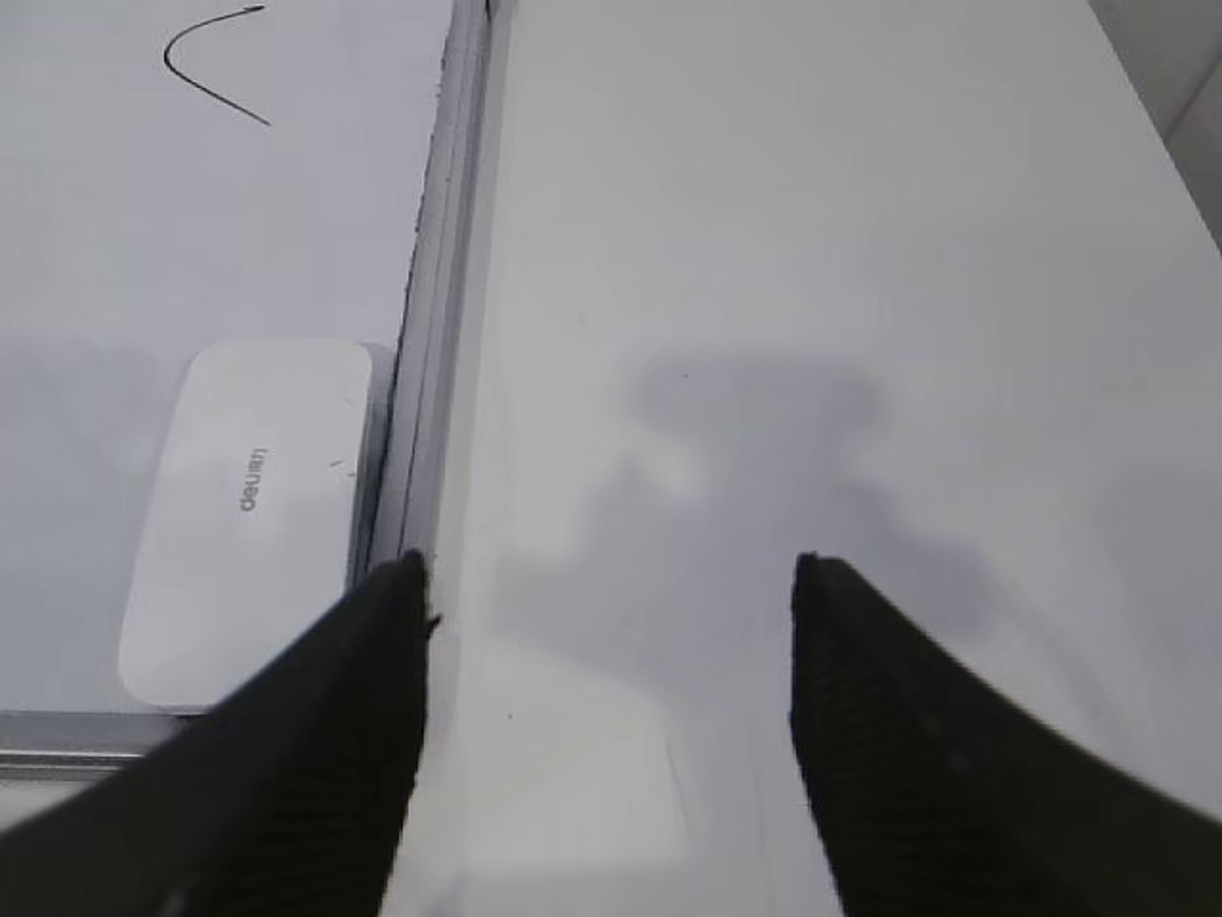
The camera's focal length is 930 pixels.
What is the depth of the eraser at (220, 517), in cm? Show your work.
True size ~ 6.4 cm
Endpoints: (149, 503), (351, 545)
Size in the image = sqrt((351 - 149)**2 + (545 - 503)**2) = 206 px
Distance = focal length * true size / size in the image = 930 * 6.4 / 206 = 28.9 cm
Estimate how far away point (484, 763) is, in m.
0.294
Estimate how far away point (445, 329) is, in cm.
37.6
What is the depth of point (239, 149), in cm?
42.9
